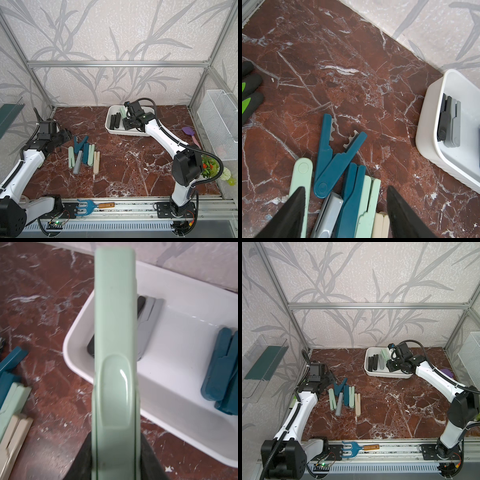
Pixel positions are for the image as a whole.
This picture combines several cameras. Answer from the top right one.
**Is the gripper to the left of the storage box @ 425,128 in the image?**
yes

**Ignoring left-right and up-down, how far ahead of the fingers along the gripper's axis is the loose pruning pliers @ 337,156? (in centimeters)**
12.9 centimeters

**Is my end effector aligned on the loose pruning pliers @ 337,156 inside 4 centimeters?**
no

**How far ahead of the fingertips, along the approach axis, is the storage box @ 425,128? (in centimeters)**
21.0 centimeters

